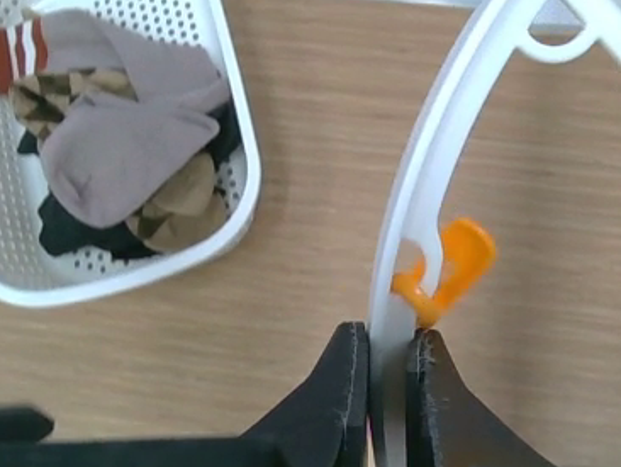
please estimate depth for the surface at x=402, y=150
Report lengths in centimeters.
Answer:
Approx. 59.8cm.
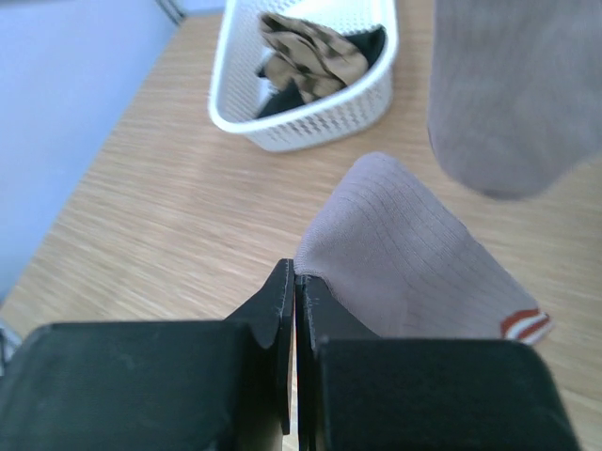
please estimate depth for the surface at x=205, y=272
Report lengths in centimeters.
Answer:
Approx. 47.0cm.
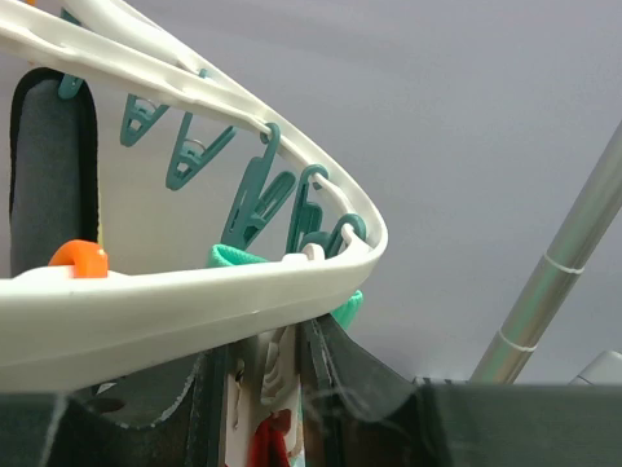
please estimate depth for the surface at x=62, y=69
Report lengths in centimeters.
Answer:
Approx. 17.4cm.
